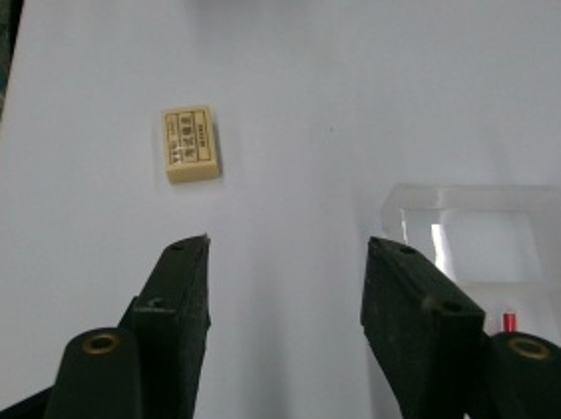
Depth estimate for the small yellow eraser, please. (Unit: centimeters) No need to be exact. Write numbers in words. Twenty centimetres.
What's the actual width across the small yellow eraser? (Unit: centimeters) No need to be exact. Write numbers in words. Two centimetres.
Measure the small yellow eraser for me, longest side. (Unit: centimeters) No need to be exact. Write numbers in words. Three centimetres.
